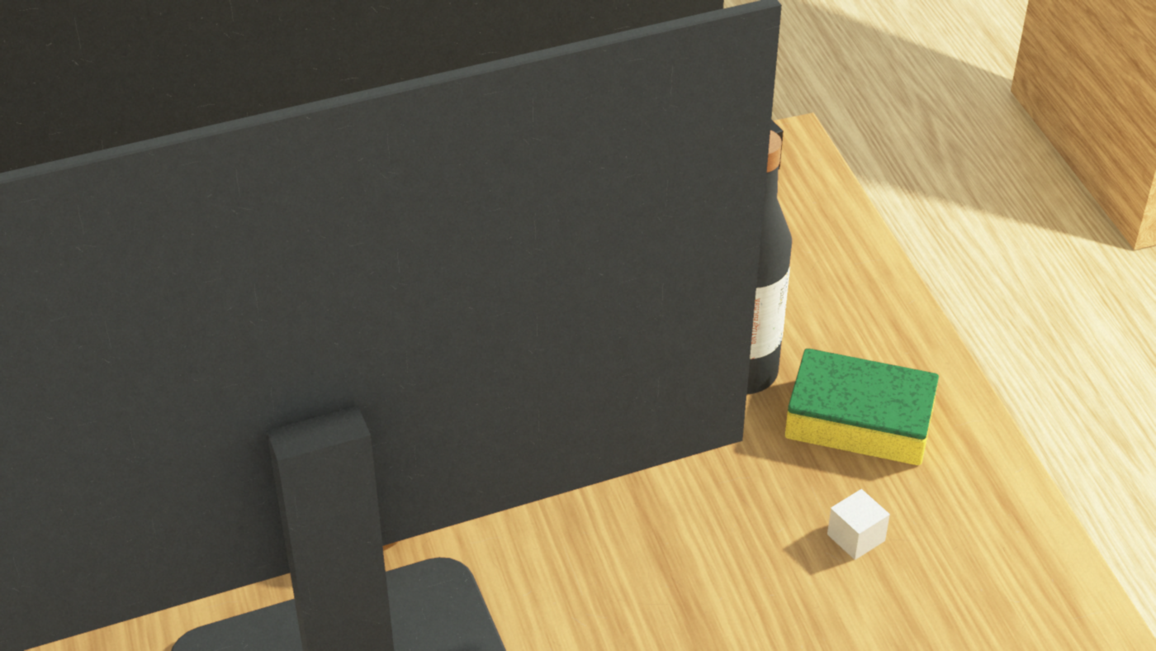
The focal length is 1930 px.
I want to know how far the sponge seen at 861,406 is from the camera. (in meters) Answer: 1.46 m
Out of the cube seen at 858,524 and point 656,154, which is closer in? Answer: point 656,154
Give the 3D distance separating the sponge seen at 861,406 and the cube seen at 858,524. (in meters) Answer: 0.11 m
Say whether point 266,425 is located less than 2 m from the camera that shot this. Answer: yes
